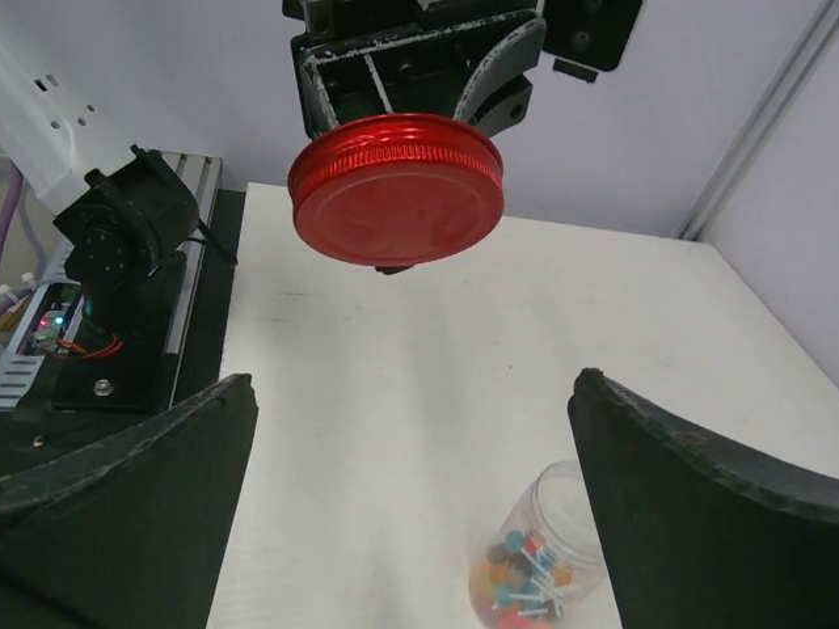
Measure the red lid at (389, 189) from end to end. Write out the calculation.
Physical size ~ 5.7 cm
Endpoints: (291, 193), (501, 185)
Size in pixels = sqrt((501 - 291)**2 + (193 - 185)**2) = 210 px
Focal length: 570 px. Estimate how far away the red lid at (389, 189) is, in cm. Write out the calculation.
Distance = focal length * physical size / size in pixels = 570 * 5.7 / 210 = 15.5 cm
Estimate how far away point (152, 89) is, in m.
0.674
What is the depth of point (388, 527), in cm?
40.6
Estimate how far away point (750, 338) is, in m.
0.711
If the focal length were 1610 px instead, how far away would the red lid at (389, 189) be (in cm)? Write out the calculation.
Distance = focal length * physical size / size in pixels = 1610 * 5.7 / 210 = 43.7 cm
